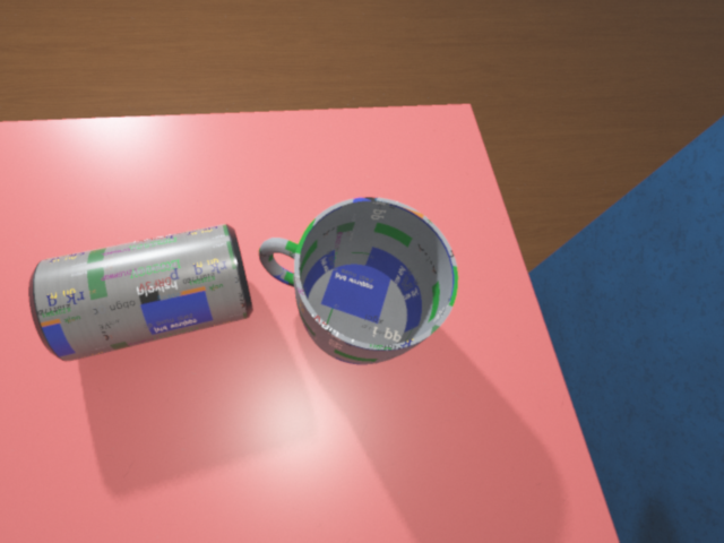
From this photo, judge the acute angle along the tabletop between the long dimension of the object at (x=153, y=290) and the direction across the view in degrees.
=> about 18°
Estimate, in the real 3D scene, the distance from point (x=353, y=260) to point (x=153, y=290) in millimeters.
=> about 149 millimeters
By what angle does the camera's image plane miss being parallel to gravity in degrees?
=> about 64°
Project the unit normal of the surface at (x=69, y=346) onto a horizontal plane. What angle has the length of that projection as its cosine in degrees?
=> about 22°
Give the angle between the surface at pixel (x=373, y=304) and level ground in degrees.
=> about 0°
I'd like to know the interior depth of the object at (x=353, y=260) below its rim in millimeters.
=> about 78 millimeters
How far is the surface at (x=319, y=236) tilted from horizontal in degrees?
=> about 87°
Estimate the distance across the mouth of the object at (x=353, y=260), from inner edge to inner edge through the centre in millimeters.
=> about 94 millimeters
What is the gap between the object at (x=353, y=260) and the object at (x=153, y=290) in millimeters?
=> about 11 millimeters
